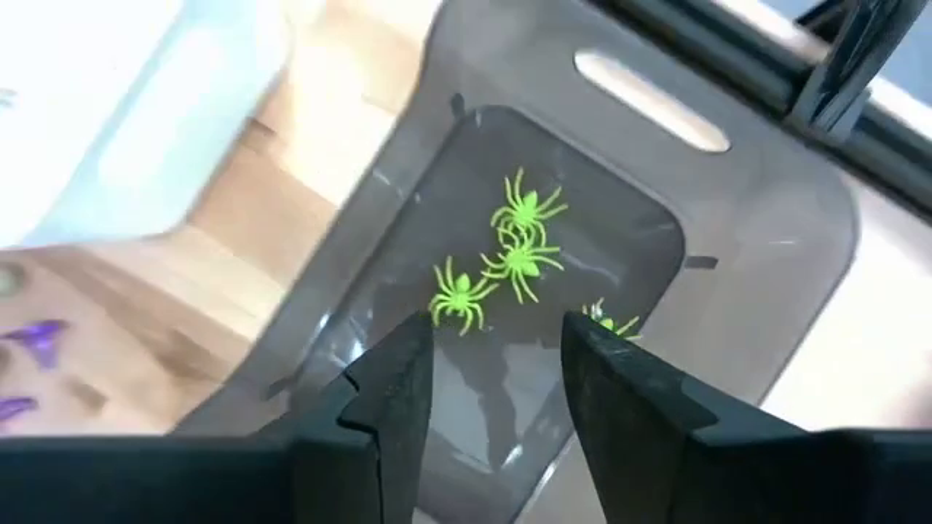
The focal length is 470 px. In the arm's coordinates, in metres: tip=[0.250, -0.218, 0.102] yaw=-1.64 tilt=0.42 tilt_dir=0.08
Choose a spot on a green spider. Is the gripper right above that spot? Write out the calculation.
Green spider: pixel (457, 299)
Spot straight below the gripper: (502, 313)
Gap right in the picture: about -0.020 m
Gap up in the picture: about 0.007 m
Picture right, in the arm's axes = (cos(yaw), sin(yaw)) = (cos(-1.64), sin(-1.64)) = (-0.069, -0.998)
Picture up, in the arm's axes = (-sin(yaw), cos(yaw)) = (0.998, -0.069)
Move = gap right * picture right + gap up * picture up = -0.020 * (-0.069, -0.998) + 0.007 * (0.998, -0.069) = (0.008, 0.019) m
Target = tip + move = (0.250, -0.218) + (0.008, 0.019) = (0.258, -0.199) m
Length of the move = sqrt(0.008^2 + 0.019^2) = 0.021 m
Lined up (within 0.02 m)? 0.021 >= 0.02, so no
